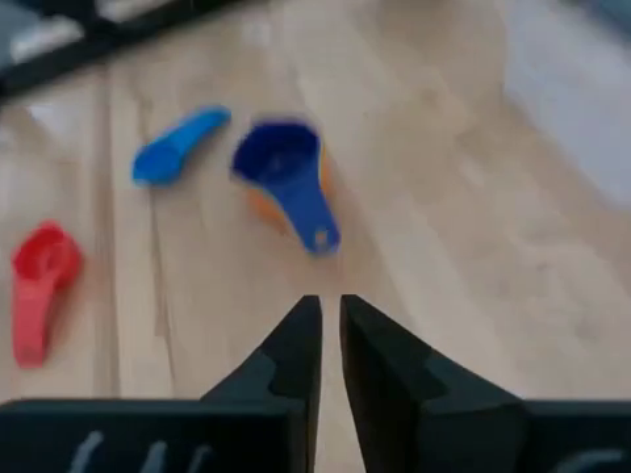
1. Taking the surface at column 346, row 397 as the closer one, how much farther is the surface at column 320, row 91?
Approximately 17cm
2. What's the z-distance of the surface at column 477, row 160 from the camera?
Approximately 38cm
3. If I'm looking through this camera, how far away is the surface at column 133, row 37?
Approximately 58cm
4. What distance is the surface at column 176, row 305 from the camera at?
Approximately 35cm
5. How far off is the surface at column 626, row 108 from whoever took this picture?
Approximately 37cm
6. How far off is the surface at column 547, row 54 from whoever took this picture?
Approximately 43cm
